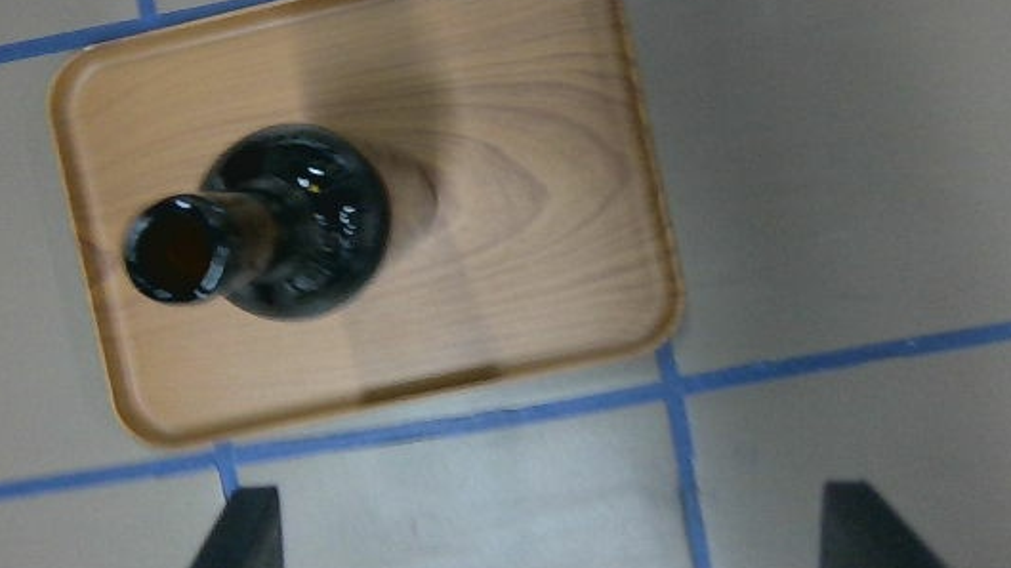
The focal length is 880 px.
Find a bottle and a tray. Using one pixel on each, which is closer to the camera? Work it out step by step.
Bottle: at (283, 231), depth ≈ 27.1 cm
Tray: at (481, 65), depth ≈ 47.0 cm
Compare the depths: 27.1 < 47.0
Answer: bottle
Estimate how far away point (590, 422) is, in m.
0.47
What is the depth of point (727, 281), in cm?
46.5
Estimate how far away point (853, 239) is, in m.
0.46
